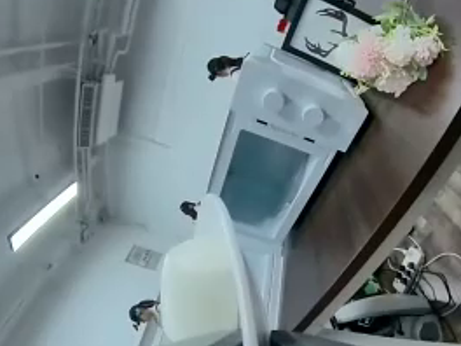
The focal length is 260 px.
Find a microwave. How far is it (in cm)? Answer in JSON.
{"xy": [292, 116], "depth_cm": 47.6}
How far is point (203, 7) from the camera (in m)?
2.779
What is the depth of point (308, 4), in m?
0.492
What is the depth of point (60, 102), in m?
2.699
